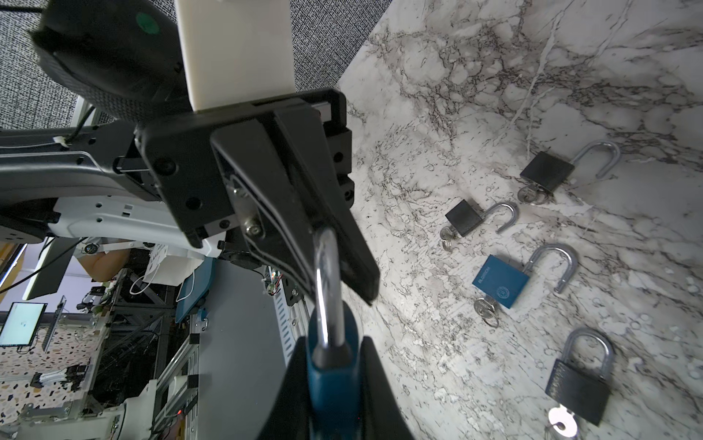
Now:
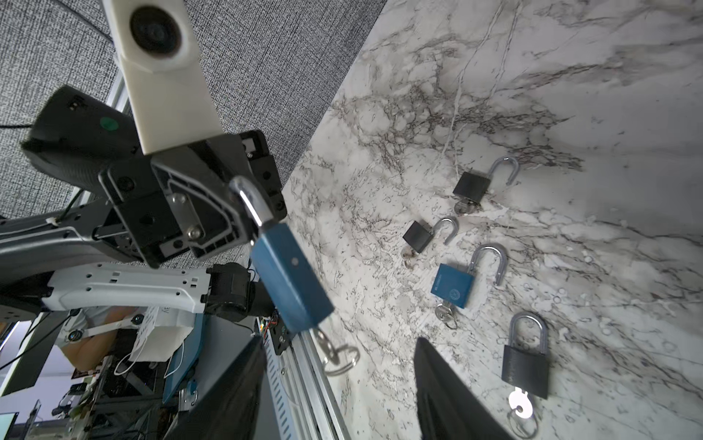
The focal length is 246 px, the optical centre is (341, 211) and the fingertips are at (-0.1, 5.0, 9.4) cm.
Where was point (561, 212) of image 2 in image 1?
[667, 225]
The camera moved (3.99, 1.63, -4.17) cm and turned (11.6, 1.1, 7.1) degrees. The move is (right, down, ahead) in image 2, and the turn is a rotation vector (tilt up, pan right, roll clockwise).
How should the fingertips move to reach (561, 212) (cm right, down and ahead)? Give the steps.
Match in image 1: (667, 225)
Lens distortion: small
Without the rotation = (667, 225) rotated by (-11.6, -1.1, -7.1) degrees = (661, 235)
Shift in x = 661 - 561 = 100 px
Pixels from centre = 661 - 341 = 320 px
Depth = (focal length · move right - pixels from centre · move ahead) / shift = (246 · 3.99 - 320 · (-4.17)) / 100 = (981.54 - (-1334.4)) / 100 = 2315.94 / 100 = 23.2 cm
Right of the camera = (x - centre x) · depth / focal length = (561 - 341) · 23.2 / 246 = 20.7 cm
Down from the camera = (y - centre y) · depth / focal length = (212 - 211) · 23.2 / 246 = 0.1 cm
From the fingertips = (right, down, depth) - fingertips = (20.7, 0.1, 23.2) - (-0.1, 5.0, 9.4) = (20.8, -4.9, 13.8) cm
Between the fingers? no
